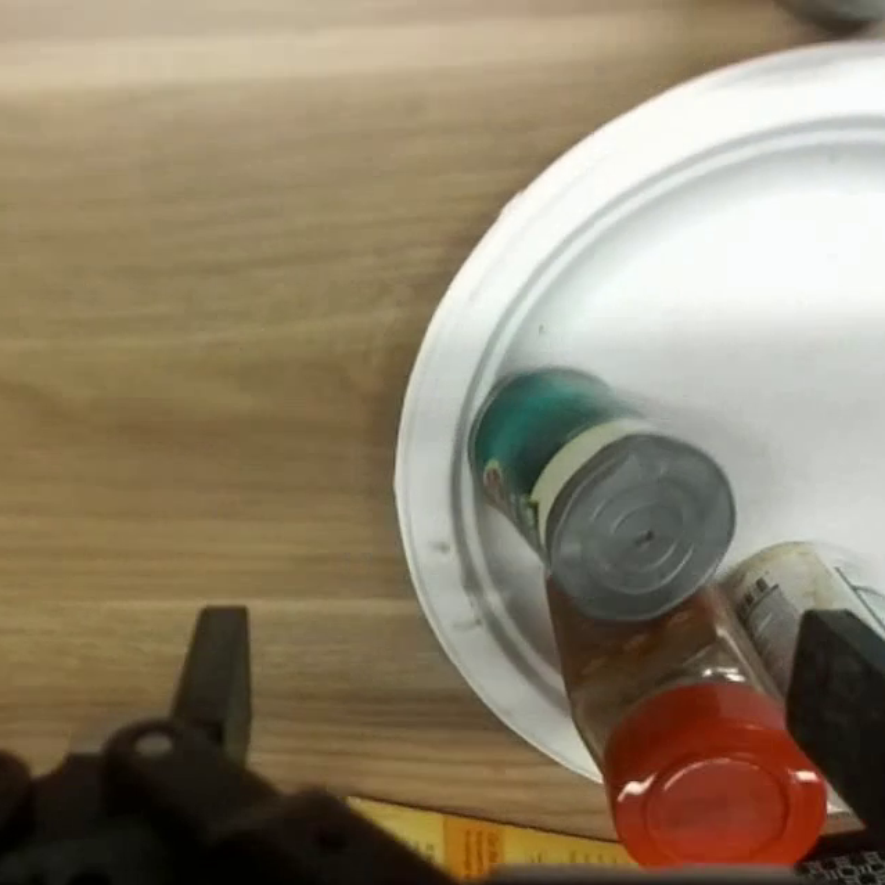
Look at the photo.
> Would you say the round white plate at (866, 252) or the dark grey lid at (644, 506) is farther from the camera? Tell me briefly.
The round white plate is more distant.
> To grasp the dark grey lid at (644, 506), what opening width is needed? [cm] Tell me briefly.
Probably around 4.3 cm.
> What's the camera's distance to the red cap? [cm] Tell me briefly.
That's 21.0 cm.
